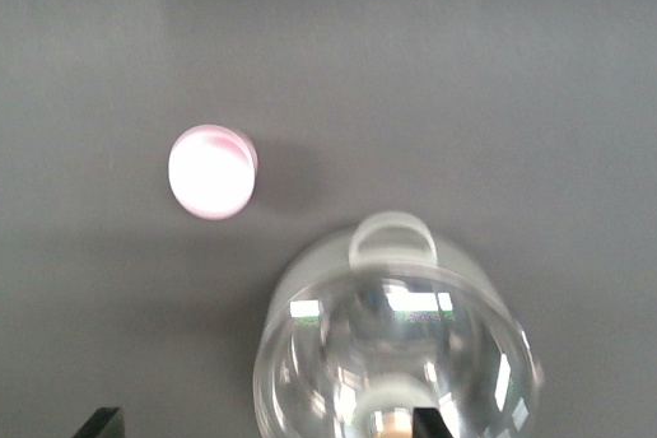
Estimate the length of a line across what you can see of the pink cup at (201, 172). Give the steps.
Physical span ~ 8.0 cm
Opposite edges: (168, 172), (256, 172)
Span in pixels = 256 - 168 = 88 px
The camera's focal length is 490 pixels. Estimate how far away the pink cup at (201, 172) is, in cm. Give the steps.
Depth = focal length * physical span / span in pixels = 490 * 8.0 / 88 = 44.5 cm
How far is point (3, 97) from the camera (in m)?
0.51
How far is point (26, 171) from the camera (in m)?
0.54
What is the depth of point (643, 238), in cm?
49.7
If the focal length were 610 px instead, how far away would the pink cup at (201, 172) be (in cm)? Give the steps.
Depth = focal length * physical span / span in pixels = 610 * 8.0 / 88 = 55.5 cm
